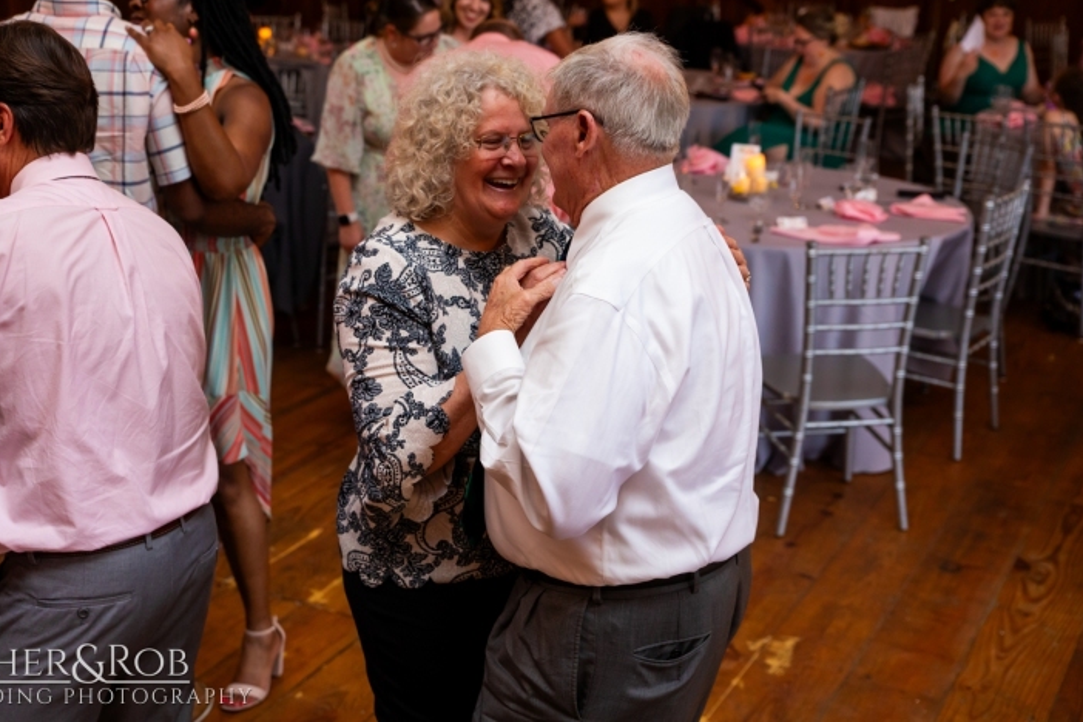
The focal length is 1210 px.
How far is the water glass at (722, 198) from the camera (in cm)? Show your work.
Edges: (722, 177), (722, 226)
Physical size ≈ 19.4 cm
Size in the image = 226 − 177 = 49 px
Distance from the camera = focal length × physical size ÷ size in the image = 1210 × 19.4 ÷ 49 = 479.1 cm
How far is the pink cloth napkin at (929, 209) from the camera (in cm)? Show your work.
Edges: (890, 205), (969, 213)
Physical size ≈ 30.9 cm
Size in the image = √((969 − 890)² + (213 − 205)²) = 79 px
Distance from the camera = focal length × physical size ÷ size in the image = 1210 × 30.9 ÷ 79 = 473.3 cm
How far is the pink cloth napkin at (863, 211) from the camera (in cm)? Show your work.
Edges: (833, 205), (887, 216)
Physical size ≈ 20.9 cm
Size in the image = √((887 − 833)² + (216 − 205)²) = 55 px
Distance from the camera = focal length × physical size ÷ size in the image = 1210 × 20.9 ÷ 55 = 459.8 cm
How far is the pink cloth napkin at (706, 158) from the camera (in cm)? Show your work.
Edges: (682, 159), (727, 163)
Physical size ≈ 19.8 cm
Size in the image = √((727 − 682)² + (163 − 159)²) = 45 px
Distance from the camera = focal length × physical size ÷ size in the image = 1210 × 19.8 ÷ 45 = 532.4 cm
